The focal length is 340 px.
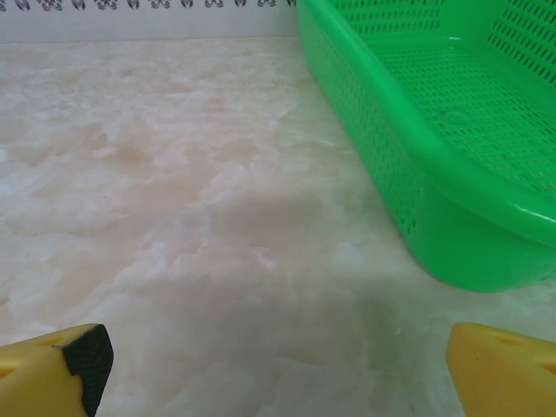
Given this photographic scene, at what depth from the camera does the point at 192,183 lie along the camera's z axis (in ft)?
0.797

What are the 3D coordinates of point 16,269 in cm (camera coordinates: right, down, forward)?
(-15.1, 3.3, 19.5)

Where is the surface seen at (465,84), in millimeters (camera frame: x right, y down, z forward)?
(184, -126, 333)

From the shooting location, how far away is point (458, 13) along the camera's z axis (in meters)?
0.378

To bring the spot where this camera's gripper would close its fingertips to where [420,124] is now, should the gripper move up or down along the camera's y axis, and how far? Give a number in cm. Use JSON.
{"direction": "up", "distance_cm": 6.8}

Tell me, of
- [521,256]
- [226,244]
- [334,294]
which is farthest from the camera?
[226,244]

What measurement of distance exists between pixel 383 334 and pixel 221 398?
0.084 m

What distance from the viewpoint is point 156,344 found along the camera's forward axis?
167 mm

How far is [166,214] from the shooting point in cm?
22.4

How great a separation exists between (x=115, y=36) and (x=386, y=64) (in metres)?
0.315

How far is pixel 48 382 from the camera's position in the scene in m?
0.070

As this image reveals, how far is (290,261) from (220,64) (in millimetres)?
258

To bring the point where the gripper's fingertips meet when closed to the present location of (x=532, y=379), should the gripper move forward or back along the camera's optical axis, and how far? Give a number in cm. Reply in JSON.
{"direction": "back", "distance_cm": 2.9}

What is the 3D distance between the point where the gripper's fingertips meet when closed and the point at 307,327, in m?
0.085

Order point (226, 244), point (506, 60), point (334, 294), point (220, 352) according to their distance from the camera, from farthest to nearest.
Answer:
point (506, 60) > point (226, 244) > point (334, 294) > point (220, 352)

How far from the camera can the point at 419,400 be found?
5.97 inches

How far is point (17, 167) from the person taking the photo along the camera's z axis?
0.254 metres

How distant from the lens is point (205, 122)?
0.961 feet

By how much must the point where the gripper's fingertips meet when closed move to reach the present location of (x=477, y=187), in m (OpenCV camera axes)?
(0.065, -0.044, 0.018)

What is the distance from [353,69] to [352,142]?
4.22 inches

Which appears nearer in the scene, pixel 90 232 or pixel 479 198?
pixel 479 198

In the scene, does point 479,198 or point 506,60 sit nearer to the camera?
point 479,198

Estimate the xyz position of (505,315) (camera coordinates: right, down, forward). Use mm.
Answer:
(120, 55, 178)

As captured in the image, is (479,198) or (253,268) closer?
(479,198)

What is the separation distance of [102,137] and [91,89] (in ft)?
0.283

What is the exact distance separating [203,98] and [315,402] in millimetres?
269

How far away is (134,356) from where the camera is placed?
0.163 m
